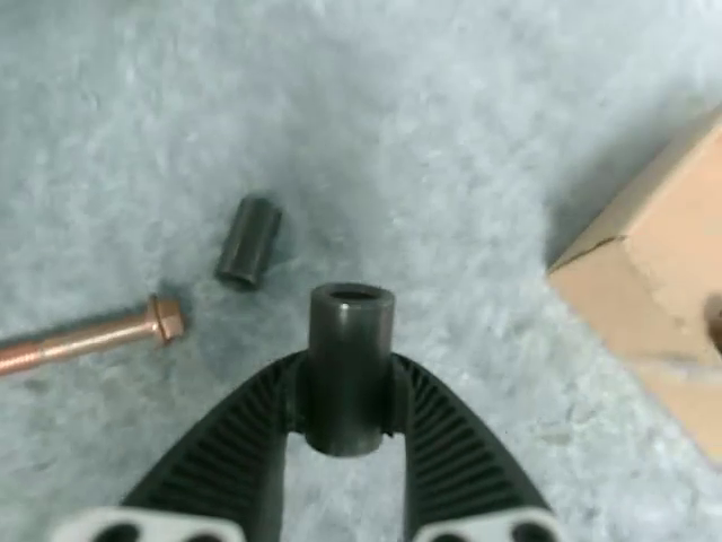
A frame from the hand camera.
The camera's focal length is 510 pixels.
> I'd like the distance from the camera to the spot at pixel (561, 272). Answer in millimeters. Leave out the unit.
235
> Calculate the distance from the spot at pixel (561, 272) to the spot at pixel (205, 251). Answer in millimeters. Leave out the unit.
157
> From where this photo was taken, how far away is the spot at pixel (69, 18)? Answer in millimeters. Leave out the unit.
219
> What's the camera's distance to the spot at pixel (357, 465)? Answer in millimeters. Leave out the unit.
194
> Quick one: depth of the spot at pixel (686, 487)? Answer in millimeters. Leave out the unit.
230
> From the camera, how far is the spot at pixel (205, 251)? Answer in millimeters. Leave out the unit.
205
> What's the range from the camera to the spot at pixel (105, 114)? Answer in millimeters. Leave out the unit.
211
